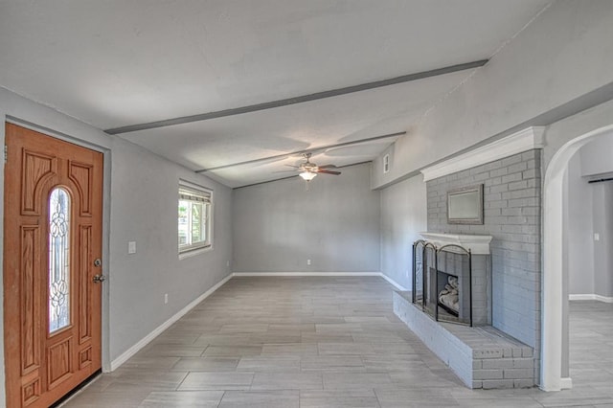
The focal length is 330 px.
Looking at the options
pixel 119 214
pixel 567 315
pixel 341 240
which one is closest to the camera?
pixel 567 315

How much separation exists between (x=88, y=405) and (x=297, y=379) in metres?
1.64

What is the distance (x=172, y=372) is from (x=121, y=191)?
5.91ft

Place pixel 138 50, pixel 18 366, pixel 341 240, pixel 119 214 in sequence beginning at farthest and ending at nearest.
pixel 341 240 > pixel 119 214 > pixel 18 366 > pixel 138 50

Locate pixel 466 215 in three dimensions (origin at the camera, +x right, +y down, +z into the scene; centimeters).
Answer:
(180, 12, 368)

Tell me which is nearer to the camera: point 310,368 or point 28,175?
point 28,175

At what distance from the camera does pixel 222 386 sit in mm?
2807

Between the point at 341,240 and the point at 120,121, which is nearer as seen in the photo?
the point at 120,121

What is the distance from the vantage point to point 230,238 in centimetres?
798

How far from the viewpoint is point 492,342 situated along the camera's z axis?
112 inches

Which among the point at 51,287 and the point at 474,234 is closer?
the point at 51,287

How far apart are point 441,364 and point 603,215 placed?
4.56 meters

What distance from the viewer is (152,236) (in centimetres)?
389

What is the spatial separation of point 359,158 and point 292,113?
14.2ft

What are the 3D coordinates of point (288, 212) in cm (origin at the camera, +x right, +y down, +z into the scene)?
(-45, 21, 827)

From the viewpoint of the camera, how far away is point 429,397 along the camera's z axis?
261 cm

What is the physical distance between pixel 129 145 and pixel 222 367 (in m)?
2.41

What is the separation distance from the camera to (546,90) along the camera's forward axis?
7.41ft

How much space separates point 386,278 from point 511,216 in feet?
16.0

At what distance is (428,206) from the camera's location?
479 cm

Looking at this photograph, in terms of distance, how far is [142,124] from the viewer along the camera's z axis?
2900mm

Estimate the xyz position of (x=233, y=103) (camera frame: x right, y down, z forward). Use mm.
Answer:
(-604, -825, 2705)

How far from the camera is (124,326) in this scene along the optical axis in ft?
10.8
